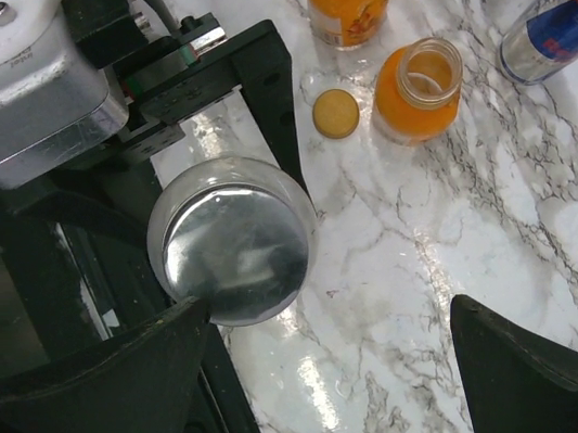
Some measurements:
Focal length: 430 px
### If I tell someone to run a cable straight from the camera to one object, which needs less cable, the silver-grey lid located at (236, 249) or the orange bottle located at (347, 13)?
the silver-grey lid

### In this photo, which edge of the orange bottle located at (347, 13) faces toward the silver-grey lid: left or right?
left

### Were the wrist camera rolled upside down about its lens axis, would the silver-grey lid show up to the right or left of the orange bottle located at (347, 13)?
right

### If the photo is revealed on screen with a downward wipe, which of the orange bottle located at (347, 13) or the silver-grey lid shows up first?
the orange bottle

